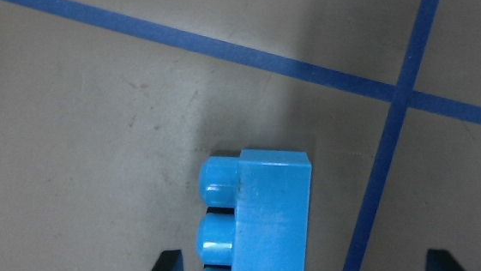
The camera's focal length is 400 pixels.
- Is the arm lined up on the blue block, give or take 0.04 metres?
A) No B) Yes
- B)
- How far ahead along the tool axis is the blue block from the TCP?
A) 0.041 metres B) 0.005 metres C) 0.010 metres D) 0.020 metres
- A)
